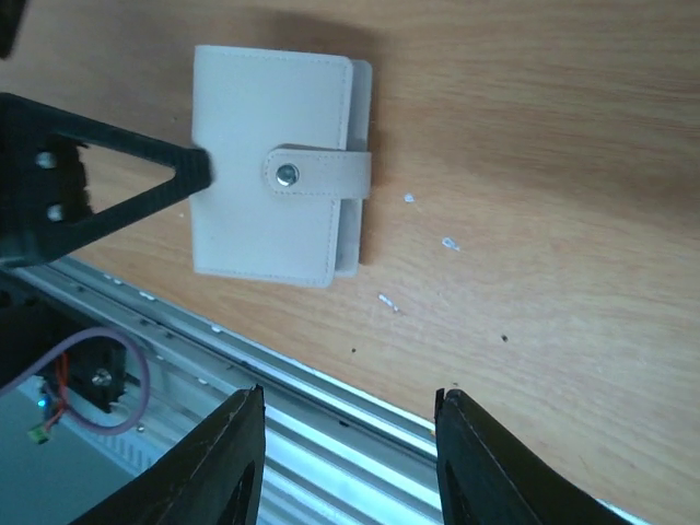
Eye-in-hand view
Q: What distance is the metal rail @ (329, 406) from the camera at?
(1) 18.2 inches (2) 6.0 inches (3) 3.5 inches (4) 10.5 inches
A: (4)
Q: What's the length of the vector from the metal rail @ (329, 406) to the holder @ (275, 164)?
(1) 11.0 inches (2) 6.1 inches
A: (2)
Q: From the surface at (91, 336), how far is the surface at (452, 59)?
(1) 20.7 inches (2) 12.6 inches (3) 34.2 inches (4) 7.6 inches
A: (2)
Q: Camera distance of the surface at (249, 426)?
(1) 10.6 inches (2) 5.0 inches (3) 7.3 inches (4) 3.5 inches
A: (4)
Q: Checking: how far is the surface at (229, 212) from my camera right now?
(1) 3.8 inches (2) 8.0 inches
A: (2)
Q: Does the holder @ (275, 164) lie beyond 17 inches of the camera?
(1) No (2) Yes
A: (1)
Q: i need the depth for the surface at (470, 28)
(1) 7.2 inches (2) 10.5 inches
A: (1)
Q: what is distance between the surface at (73, 100) and the surface at (365, 193)
(1) 10.1 inches (2) 4.9 inches (3) 7.0 inches
A: (1)
